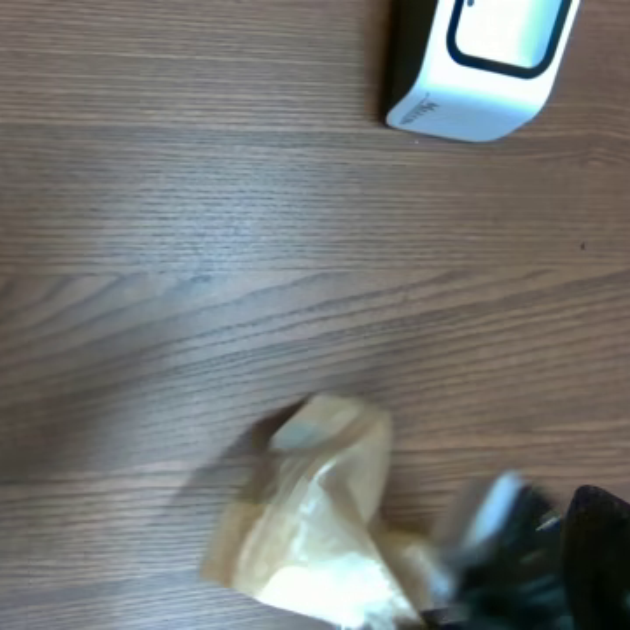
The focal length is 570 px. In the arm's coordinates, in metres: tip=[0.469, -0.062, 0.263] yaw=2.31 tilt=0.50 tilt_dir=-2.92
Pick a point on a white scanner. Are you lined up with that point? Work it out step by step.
White scanner: at (475, 46)
Going straight down, the gripper lands at: (141, 357)
Error right in the image ~ 0.182 m
Error up in the image ~ 0.183 m
Image right, in the arm's axes = (cos(yaw), sin(yaw)) = (cos(2.31), sin(2.31)) = (-0.674, 0.739)
Image up, in the arm's axes = (-sin(yaw), cos(yaw)) = (-0.739, -0.674)
Move = error right * image right + error up * image up = 0.182 * (-0.674, 0.739) + 0.183 * (-0.739, -0.674) = (-0.258, 0.011) m
New position = tip + move = (0.469, -0.062) + (-0.258, 0.011) = (0.211, -0.051) m
Distance to move = sqrt((-0.258)**2 + 0.011**2) = 0.258 m
Lined up (within 0.02 m)? 0.258 >= 0.02, so no
